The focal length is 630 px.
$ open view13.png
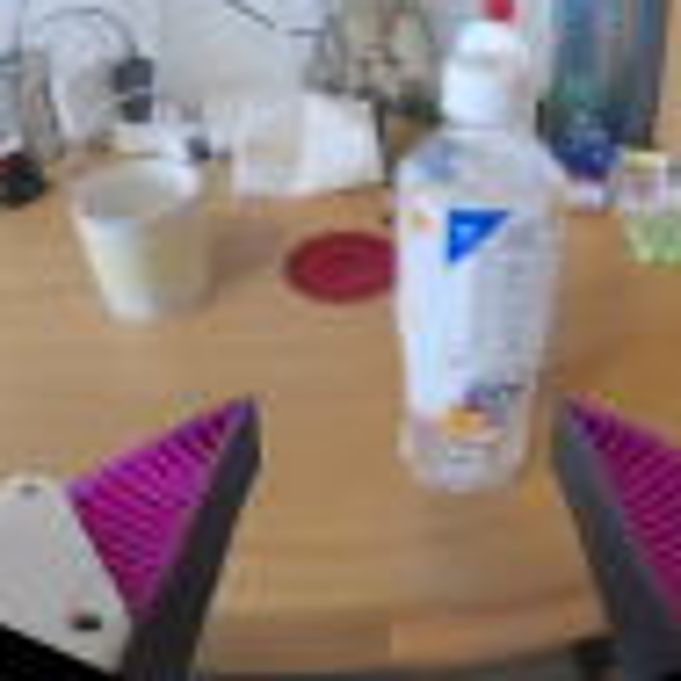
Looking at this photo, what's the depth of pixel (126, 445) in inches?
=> 13.7
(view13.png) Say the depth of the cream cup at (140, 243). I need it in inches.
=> 14.9
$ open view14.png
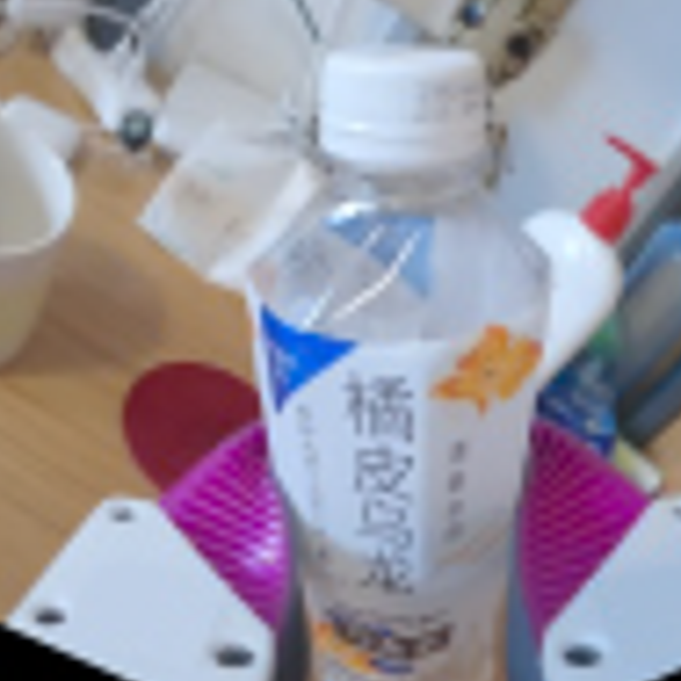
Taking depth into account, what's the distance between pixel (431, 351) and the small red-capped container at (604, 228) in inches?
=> 10.9
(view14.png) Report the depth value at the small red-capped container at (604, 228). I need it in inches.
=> 12.8
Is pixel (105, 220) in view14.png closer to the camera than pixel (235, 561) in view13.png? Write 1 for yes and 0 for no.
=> 0
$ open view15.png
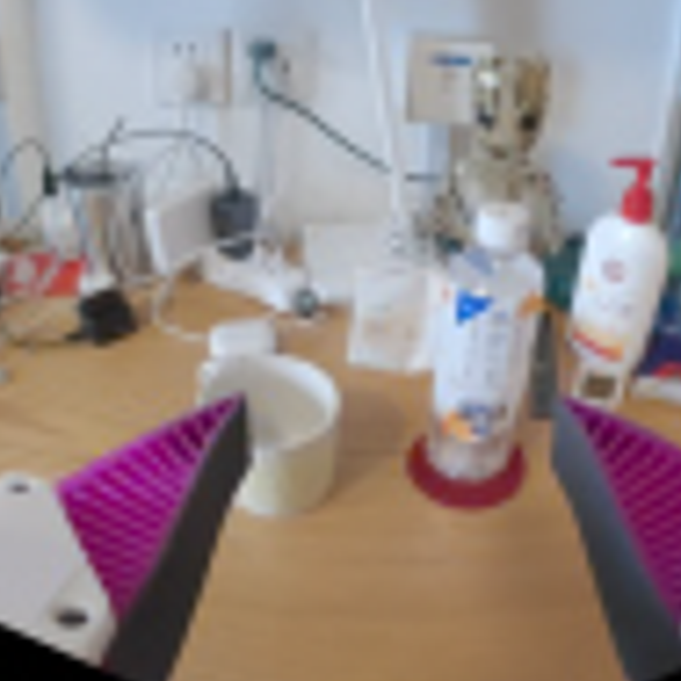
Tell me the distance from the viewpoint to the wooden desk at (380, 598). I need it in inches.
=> 15.0
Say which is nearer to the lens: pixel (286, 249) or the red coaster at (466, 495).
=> red coaster at (466, 495)
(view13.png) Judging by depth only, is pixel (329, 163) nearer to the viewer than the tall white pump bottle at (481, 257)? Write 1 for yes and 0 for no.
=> 0
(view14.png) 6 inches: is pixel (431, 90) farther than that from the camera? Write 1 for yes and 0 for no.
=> 0
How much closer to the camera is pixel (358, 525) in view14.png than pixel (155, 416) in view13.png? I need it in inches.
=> 9.9
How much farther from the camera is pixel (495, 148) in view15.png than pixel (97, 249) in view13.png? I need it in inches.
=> 4.5
